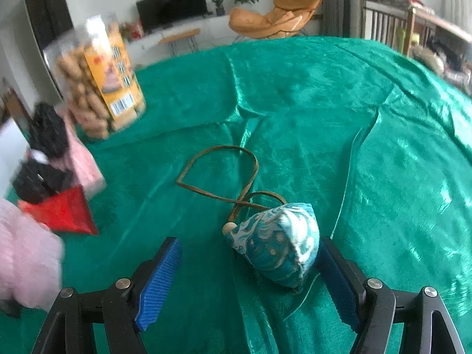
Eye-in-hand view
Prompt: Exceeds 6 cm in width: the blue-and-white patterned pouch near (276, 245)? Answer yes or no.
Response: No

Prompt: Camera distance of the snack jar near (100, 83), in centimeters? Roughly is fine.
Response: ~19 cm

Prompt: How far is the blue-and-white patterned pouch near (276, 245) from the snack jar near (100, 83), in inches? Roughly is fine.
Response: ~10 in

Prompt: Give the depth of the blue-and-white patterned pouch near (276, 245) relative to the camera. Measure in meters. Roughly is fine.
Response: ~0.09 m

